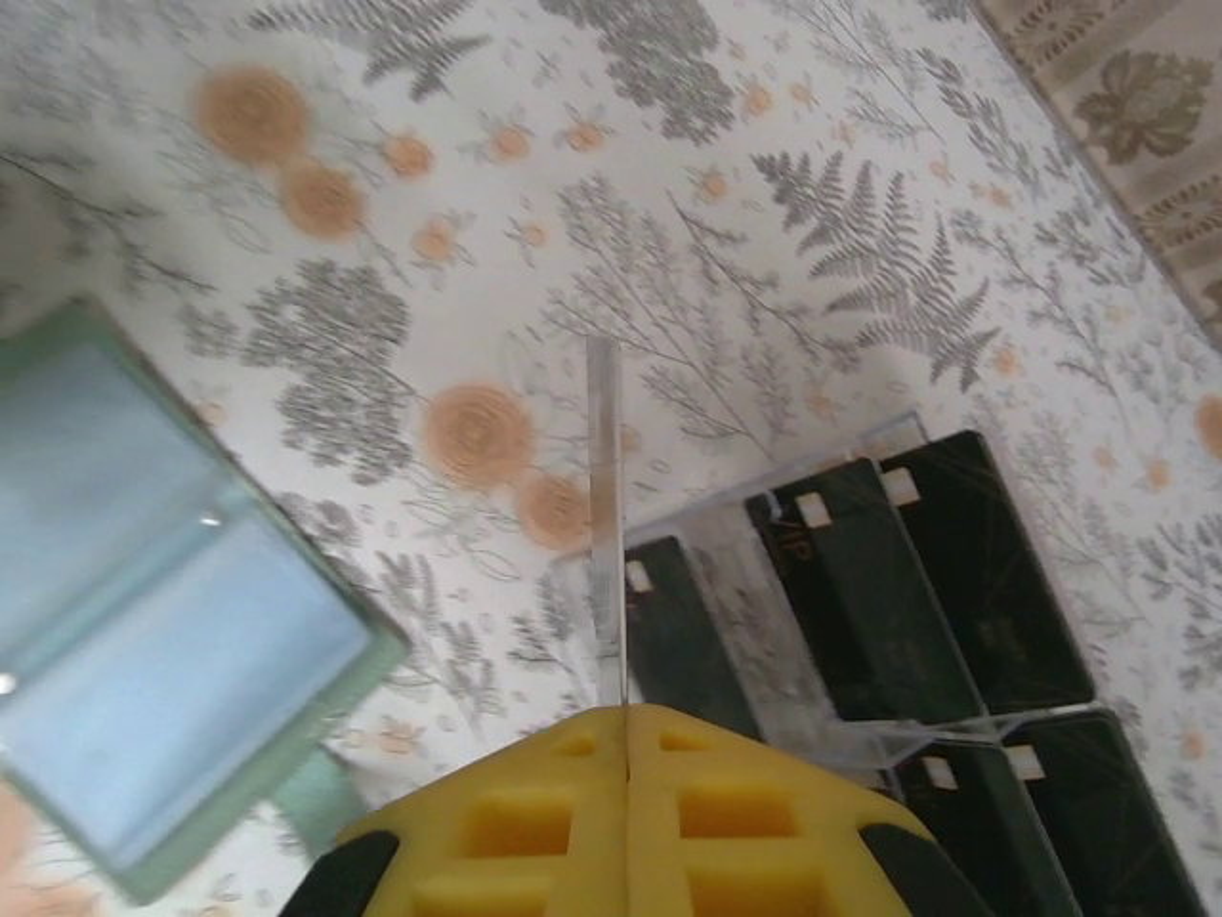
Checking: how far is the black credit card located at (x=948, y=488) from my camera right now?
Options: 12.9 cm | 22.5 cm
22.5 cm
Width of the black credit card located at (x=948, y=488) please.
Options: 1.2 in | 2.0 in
1.2 in
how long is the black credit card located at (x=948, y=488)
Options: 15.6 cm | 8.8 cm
8.8 cm
